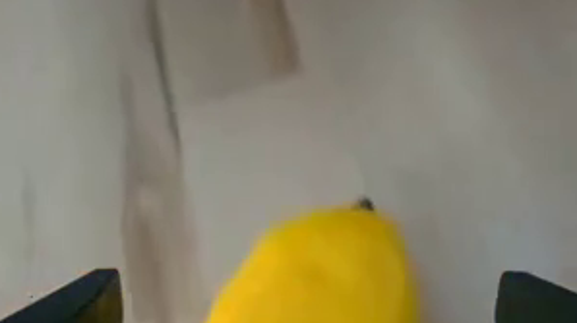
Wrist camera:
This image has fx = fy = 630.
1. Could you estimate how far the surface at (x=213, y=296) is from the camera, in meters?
About 0.173 meters
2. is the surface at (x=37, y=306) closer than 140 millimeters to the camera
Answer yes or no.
Yes
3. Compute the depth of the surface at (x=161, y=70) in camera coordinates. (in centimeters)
About 21.7 centimeters
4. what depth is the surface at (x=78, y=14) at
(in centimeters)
About 24.0 centimeters
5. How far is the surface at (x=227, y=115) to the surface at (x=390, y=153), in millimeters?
About 54 millimeters
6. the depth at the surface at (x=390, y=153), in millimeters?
About 181 millimeters
